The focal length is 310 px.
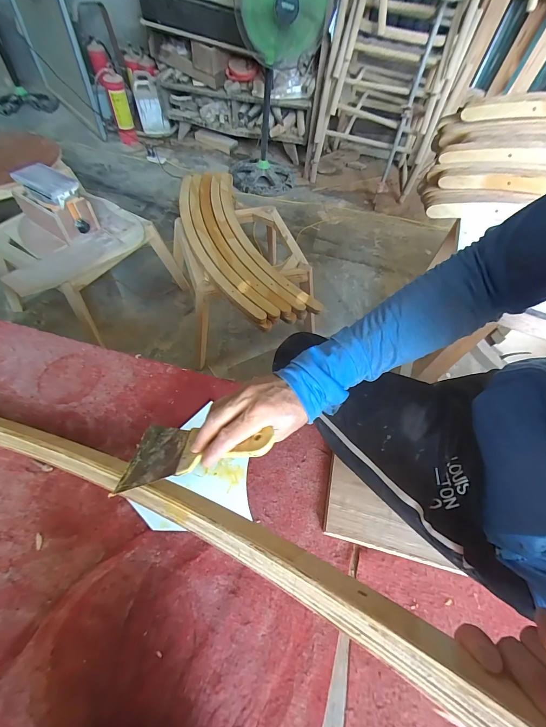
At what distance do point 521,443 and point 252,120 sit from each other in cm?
279.8

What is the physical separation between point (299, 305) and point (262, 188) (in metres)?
1.608

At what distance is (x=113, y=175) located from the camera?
7.121ft

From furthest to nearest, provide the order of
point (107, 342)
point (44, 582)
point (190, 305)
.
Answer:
point (190, 305) → point (107, 342) → point (44, 582)

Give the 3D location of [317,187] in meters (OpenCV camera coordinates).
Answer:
(0.332, -1.329, 2.304)

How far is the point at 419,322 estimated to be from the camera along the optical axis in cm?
34.5

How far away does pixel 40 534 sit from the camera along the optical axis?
0.415m

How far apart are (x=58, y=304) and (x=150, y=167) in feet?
4.523

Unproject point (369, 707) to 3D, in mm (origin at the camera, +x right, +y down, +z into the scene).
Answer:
(110, 393, 350)

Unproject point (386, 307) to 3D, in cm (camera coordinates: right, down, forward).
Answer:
(13.2, -6.5, 35.5)

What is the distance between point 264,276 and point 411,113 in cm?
184.3

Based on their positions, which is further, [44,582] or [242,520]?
[44,582]

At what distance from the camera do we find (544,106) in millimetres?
726

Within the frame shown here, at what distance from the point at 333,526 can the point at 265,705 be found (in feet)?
0.659

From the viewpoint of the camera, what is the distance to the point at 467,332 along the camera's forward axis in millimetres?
359

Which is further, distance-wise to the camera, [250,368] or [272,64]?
[272,64]

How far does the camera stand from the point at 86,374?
0.542 meters

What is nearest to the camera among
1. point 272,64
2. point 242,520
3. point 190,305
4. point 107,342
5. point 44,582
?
point 242,520

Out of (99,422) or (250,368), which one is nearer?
(99,422)

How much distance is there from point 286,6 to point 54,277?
170.8cm

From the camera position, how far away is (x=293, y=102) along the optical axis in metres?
2.212

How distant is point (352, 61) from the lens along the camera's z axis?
6.733ft

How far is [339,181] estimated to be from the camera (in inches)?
97.08
